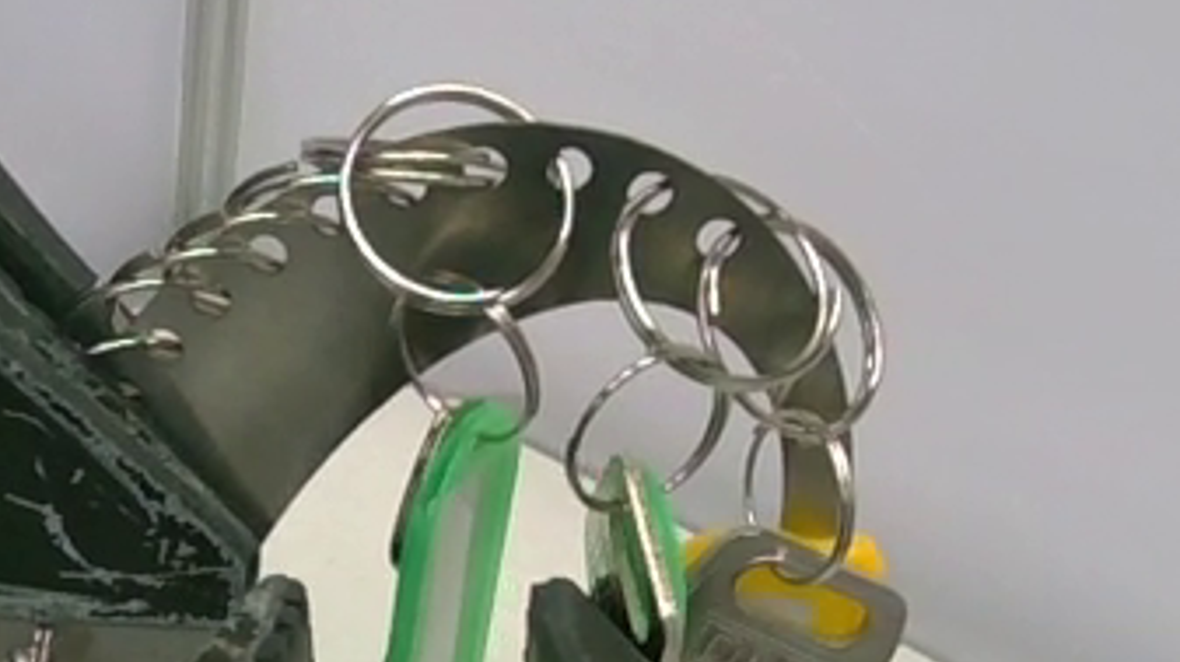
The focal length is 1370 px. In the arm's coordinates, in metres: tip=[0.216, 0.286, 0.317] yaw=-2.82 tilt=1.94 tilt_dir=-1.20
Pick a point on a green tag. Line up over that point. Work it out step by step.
Green tag: pixel (470, 474)
Going straight down, the gripper lands at: (419, 608)
Offset right in the image ≈ 0.004 m
Offset up in the image ≈ 0.004 m
Image right, in the arm's axes = (cos(yaw), sin(yaw)) = (cos(-2.82), sin(-2.82)) = (-0.949, -0.316)
Image up, in the arm's axes = (-sin(yaw), cos(yaw)) = (0.316, -0.949)
Move = offset right × image right + offset up × image up = 0.004 × (-0.949, -0.316) + 0.004 × (0.316, -0.949) = (-0.003, -0.005) m
Goal = tip + move = (0.216, 0.286) + (-0.003, -0.005) = (0.213, 0.281) m
Distance to move = √((-0.003)² + (-0.005)²) = 0.006 m
Lined up before moving (within 0.02 m)? 0.006 < 0.02, so yes
